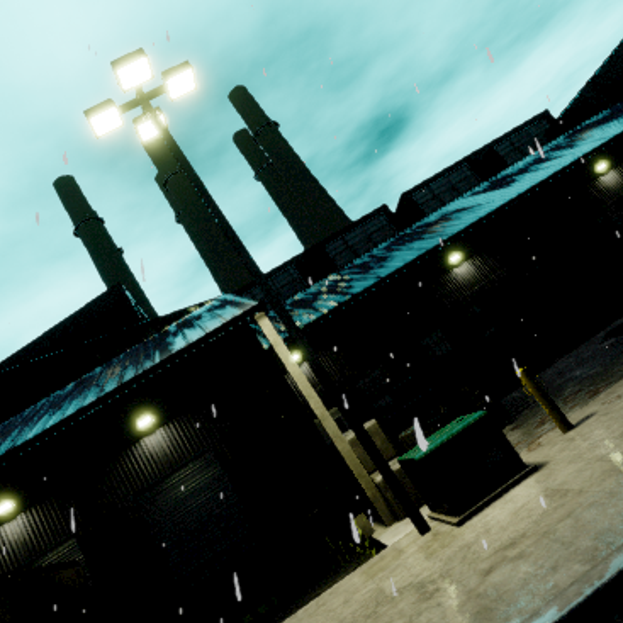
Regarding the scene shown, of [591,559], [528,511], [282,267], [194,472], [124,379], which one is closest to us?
[591,559]

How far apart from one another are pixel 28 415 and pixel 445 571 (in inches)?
540

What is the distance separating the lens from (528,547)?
6.26m

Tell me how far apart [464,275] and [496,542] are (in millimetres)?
21163

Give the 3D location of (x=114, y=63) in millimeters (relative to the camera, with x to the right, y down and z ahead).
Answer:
(-3763, -4724, 9631)

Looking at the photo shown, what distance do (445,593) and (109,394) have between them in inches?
334

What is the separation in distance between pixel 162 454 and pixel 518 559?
13836 millimetres

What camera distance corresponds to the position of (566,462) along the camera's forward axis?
8225 millimetres

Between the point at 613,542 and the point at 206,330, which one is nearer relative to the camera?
the point at 613,542

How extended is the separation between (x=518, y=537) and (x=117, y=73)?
9792mm

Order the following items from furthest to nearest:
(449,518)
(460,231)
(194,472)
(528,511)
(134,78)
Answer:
(460,231)
(194,472)
(134,78)
(449,518)
(528,511)

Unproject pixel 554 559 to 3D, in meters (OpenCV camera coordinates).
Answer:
(2.26, 2.33, 5.66)

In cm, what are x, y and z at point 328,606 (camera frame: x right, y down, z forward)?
(18, 436, 853)

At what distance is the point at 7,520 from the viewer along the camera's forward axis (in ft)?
55.2

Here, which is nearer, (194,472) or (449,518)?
(449,518)

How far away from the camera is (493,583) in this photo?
5.96 meters

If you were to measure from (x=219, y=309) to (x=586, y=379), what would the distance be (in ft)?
31.3

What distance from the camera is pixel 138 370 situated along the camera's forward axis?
12.9 m

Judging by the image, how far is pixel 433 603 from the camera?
20.9 feet

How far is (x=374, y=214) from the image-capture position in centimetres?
3083

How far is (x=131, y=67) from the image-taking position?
9780 millimetres

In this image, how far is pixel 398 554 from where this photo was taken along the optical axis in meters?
8.94

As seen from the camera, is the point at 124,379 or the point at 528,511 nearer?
the point at 528,511
